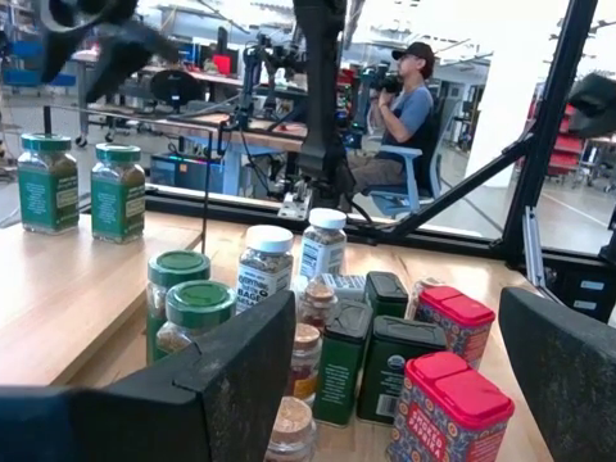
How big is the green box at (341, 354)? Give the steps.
Actual size ≈ 9.5 cm
Opposite edges: (328, 422), (352, 302)
Size in pixels = √((352 − 328)² + (422 − 302)²) = 122 px
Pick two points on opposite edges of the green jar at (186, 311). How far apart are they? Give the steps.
Actual size ≈ 5.0 cm
Opposite edges: (159, 329), (226, 287)
Size in pixels = √((226 − 159)² + (329 − 287)²) = 79 px
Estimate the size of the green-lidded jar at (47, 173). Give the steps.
Actual size ≈ 11.0 cm
Opposite edges: (46, 134), (49, 233)
Size in pixels = √((49 − 46)² + (233 − 134)²) = 99 px
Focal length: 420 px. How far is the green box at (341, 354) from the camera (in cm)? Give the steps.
Distance = focal length × actual size ÷ size in pixels = 420 × 9.5 ÷ 122 = 32.7 cm
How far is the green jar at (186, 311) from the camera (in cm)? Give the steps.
Distance = focal length × actual size ÷ size in pixels = 420 × 5.0 ÷ 79 = 26.6 cm
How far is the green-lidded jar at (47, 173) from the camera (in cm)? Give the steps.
Distance = focal length × actual size ÷ size in pixels = 420 × 11.0 ÷ 99 = 46.7 cm
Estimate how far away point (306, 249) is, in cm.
51.3
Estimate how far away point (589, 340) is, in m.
0.073
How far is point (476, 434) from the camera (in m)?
0.245
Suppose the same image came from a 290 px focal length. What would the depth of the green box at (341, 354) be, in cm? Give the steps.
Distance = focal length × actual size ÷ size in pixels = 290 × 9.5 ÷ 122 = 22.6 cm
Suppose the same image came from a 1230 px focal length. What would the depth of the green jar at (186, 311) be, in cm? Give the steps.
Distance = focal length × actual size ÷ size in pixels = 1230 × 5.0 ÷ 79 = 77.8 cm
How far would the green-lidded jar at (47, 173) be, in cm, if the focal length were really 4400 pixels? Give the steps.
Distance = focal length × actual size ÷ size in pixels = 4400 × 11.0 ÷ 99 = 488.9 cm
